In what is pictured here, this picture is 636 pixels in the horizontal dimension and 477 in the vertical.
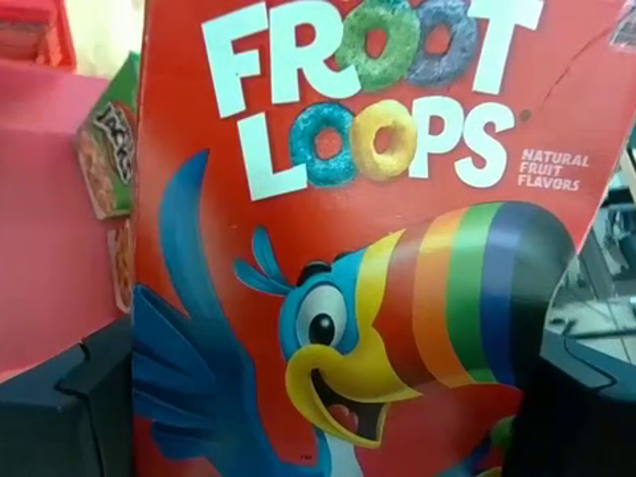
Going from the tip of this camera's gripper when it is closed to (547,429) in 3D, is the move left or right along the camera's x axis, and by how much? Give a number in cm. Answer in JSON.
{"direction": "right", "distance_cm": 3.6}

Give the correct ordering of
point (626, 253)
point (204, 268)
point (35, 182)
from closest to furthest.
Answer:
point (204, 268) < point (35, 182) < point (626, 253)

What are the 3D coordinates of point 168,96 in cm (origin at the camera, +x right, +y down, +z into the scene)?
(-2.1, -2.0, 5.8)

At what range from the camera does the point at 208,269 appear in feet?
0.203

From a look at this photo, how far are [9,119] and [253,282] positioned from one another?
32.9 centimetres

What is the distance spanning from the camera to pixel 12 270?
0.274m

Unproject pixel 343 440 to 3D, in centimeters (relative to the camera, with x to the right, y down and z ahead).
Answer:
(0.4, 3.1, 6.7)

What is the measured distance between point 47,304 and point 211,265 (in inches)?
11.23

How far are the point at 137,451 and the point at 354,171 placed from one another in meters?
0.059

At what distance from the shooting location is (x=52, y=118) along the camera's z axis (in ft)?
1.005

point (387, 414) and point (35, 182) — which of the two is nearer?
point (387, 414)

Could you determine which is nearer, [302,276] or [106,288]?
[302,276]

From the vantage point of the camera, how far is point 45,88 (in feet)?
0.910

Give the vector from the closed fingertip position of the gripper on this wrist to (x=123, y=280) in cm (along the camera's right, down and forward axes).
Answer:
(-14.4, 1.3, 19.8)

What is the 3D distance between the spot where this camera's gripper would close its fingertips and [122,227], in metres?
0.246

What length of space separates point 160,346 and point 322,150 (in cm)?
3.8

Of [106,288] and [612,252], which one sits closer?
[106,288]

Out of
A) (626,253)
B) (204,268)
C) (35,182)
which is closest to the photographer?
(204,268)

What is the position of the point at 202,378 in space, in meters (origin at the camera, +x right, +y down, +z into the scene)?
(-0.018, 0.021, 0.064)

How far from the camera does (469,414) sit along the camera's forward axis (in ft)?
0.225

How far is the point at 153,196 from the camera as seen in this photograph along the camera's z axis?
2.35 inches

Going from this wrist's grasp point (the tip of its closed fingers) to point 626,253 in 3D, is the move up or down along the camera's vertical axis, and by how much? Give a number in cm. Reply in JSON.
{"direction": "down", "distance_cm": 7.4}

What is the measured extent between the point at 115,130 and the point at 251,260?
261 mm

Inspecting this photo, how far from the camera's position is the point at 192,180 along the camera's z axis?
60 millimetres

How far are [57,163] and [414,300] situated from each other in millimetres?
338

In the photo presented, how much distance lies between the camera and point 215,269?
0.203ft

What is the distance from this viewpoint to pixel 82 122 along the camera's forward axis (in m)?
0.307
